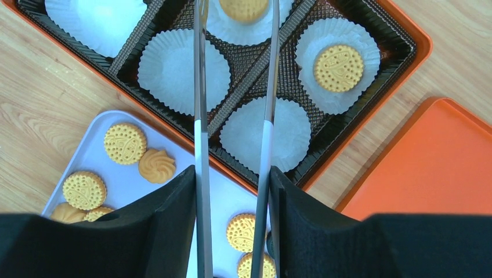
The golden cookie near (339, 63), when compared with the smooth lilac tray near (232, 201) in the photo, sits on the right.
Vertical direction in the photo, the golden cookie to the smooth lilac tray near (232, 201): down.
